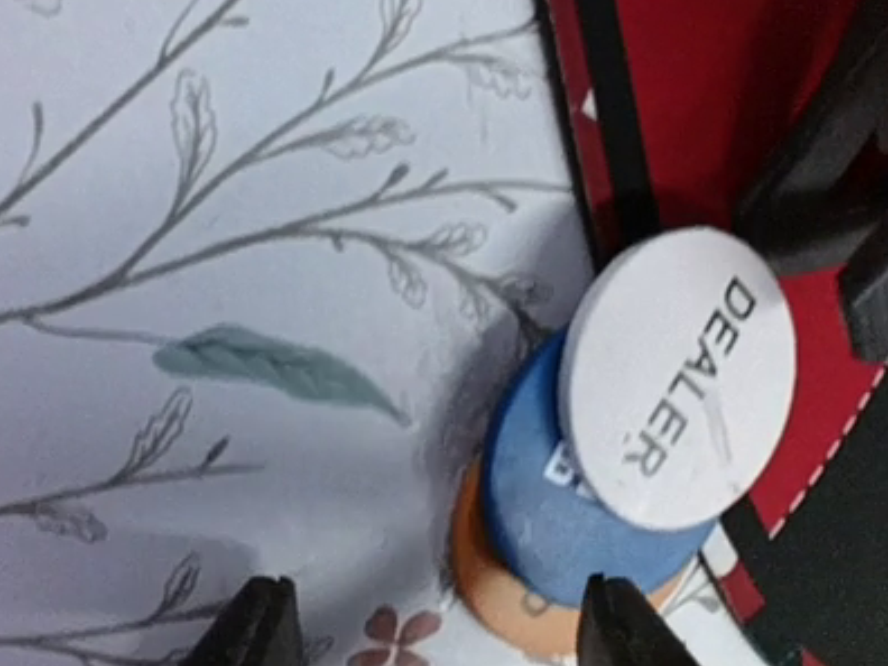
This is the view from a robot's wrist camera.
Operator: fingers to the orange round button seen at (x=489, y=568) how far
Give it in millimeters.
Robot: ~15 mm
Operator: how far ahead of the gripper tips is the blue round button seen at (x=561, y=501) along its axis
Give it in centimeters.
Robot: ~1.6 cm
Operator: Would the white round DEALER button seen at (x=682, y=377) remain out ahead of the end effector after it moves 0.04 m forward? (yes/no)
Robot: No
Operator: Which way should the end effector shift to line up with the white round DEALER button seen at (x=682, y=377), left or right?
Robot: Right
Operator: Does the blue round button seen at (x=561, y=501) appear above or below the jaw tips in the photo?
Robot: Above
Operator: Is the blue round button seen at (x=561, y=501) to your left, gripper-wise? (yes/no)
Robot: No
